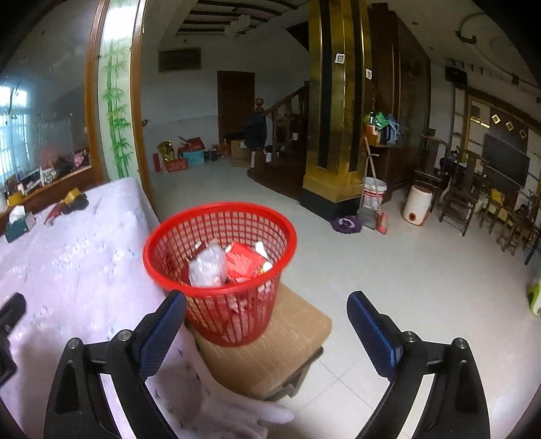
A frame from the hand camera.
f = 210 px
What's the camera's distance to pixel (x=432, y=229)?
185 centimetres

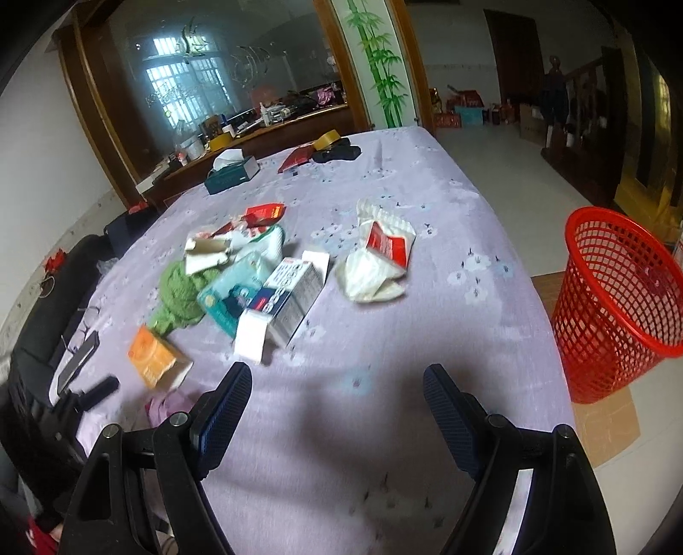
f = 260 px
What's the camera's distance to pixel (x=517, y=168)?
181 centimetres

